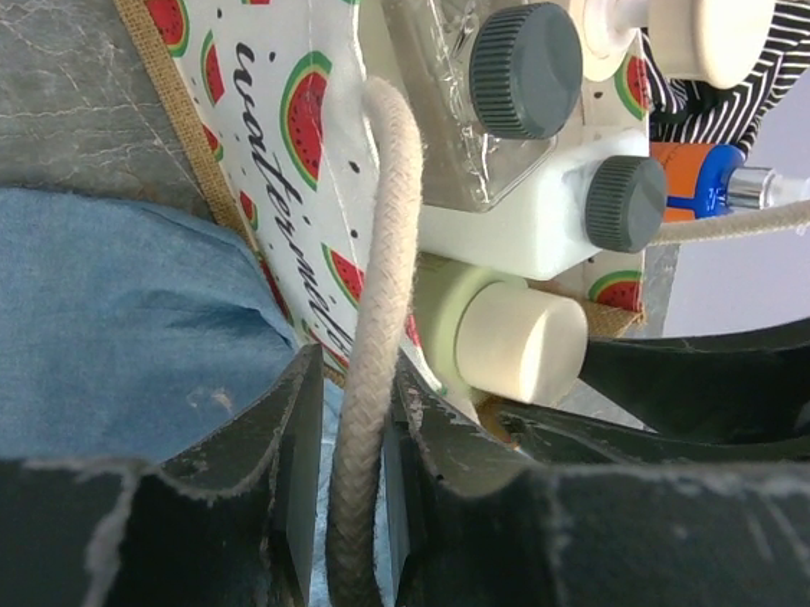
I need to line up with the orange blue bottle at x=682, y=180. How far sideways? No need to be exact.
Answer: right 8in
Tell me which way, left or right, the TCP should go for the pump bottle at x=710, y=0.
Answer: right
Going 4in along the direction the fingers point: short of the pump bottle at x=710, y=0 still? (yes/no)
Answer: no
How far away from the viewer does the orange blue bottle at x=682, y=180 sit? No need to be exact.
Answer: 14in
